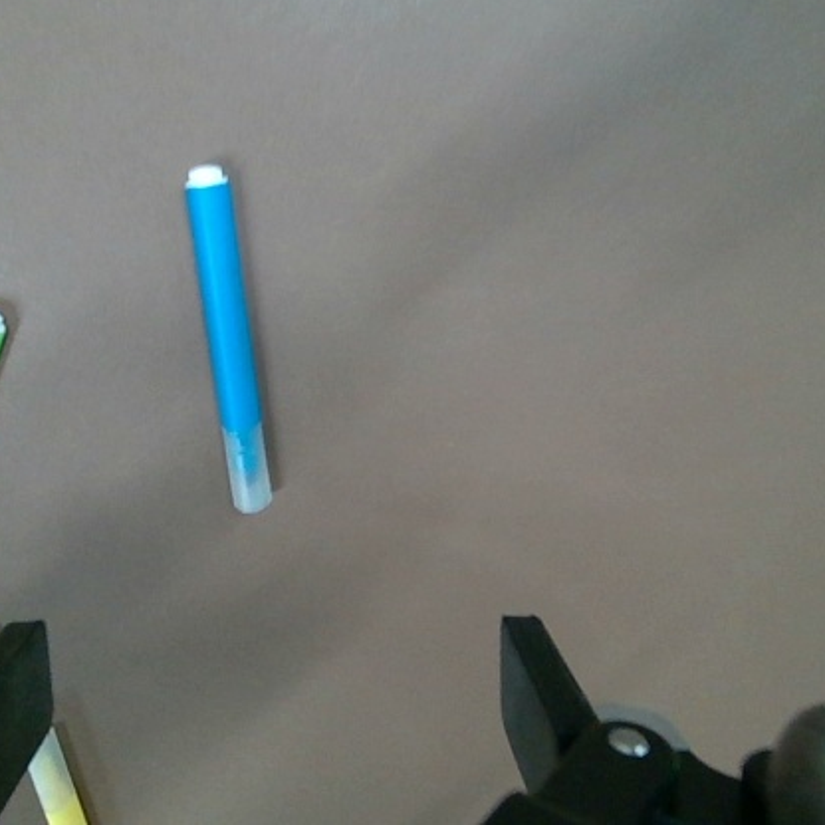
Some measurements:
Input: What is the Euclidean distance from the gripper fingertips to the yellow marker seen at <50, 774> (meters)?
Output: Approximately 0.244 m.
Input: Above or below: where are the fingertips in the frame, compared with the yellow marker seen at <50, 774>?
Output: In the frame, the fingertips are above the yellow marker seen at <50, 774>.
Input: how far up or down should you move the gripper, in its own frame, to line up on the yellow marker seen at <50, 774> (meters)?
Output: Shift 0.148 m down.
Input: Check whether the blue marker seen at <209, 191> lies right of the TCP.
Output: no
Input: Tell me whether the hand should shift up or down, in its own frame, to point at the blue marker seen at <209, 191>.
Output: Move the gripper up.
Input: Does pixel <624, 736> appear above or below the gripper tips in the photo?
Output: Pixel <624, 736> appears below the gripper tips in the photo.
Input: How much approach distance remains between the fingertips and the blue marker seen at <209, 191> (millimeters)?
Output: Still 114 mm.
